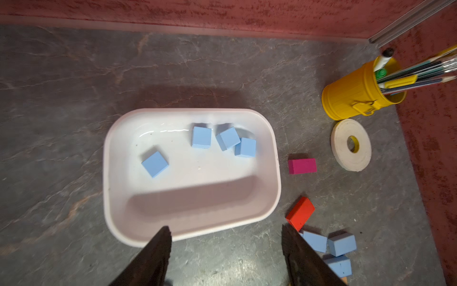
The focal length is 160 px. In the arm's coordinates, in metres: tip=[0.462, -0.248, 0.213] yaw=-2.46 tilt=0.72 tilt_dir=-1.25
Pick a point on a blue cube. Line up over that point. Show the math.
Blue cube: pixel (154, 164)
Spot straight below the gripper: (193, 195)
Error right in the picture ≈ -0.063 m
Error up in the picture ≈ 0.048 m
Picture right, in the arm's axes = (cos(yaw), sin(yaw)) = (cos(-2.46), sin(-2.46)) = (-0.777, -0.630)
Picture up, in the arm's axes = (-sin(yaw), cos(yaw)) = (0.630, -0.777)
Move = error right · picture right + error up · picture up = -0.063 · (-0.777, -0.630) + 0.048 · (0.630, -0.777) = (0.079, 0.002) m
New position = tip + move = (0.462, -0.248) + (0.079, 0.002) = (0.541, -0.246) m
Length of the move = √(0.079² + 0.002²) = 0.079 m
Lined up before moving (within 0.02 m)? 0.079 ≥ 0.02, so no
